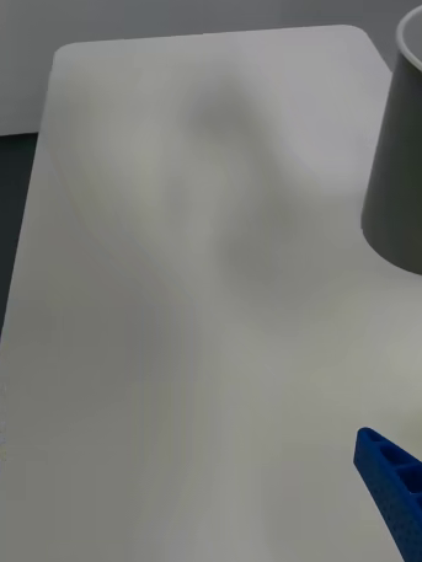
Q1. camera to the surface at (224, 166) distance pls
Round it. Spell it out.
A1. Seventy-one centimetres

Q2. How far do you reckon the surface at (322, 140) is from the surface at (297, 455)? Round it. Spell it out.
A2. Forty-nine centimetres

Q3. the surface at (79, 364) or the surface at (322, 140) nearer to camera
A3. The surface at (79, 364)

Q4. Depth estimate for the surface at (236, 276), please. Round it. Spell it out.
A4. Fifty-eight centimetres

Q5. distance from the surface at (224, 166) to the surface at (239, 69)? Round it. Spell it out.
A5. Twenty-eight centimetres

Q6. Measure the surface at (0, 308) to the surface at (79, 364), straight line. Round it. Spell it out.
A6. One hundred seven centimetres

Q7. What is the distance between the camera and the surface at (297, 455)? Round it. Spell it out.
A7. Forty-four centimetres

